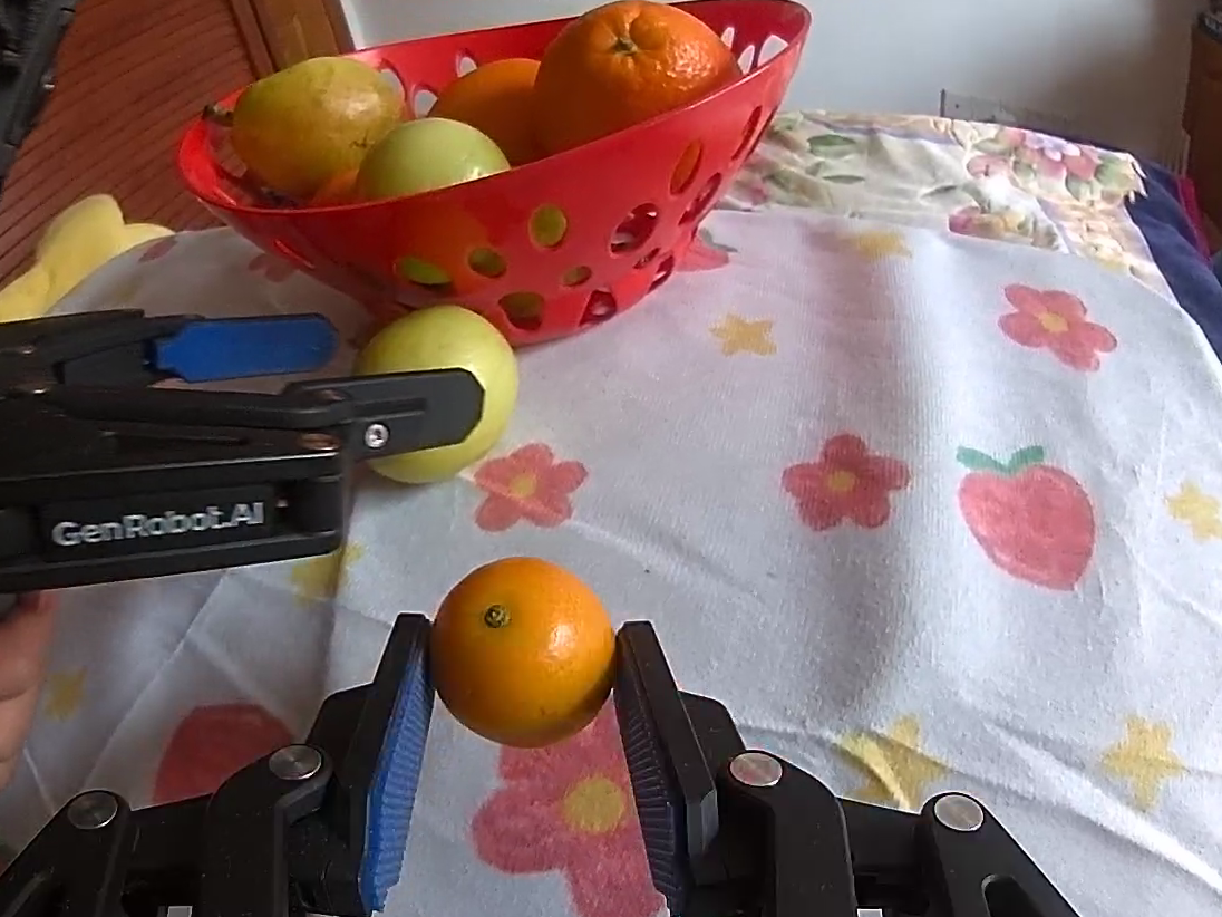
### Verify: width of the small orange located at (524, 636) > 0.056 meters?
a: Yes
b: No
b

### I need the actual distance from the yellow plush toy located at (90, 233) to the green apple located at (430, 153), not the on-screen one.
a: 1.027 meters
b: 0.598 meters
b

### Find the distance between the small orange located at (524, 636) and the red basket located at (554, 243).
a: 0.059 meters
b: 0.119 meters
b

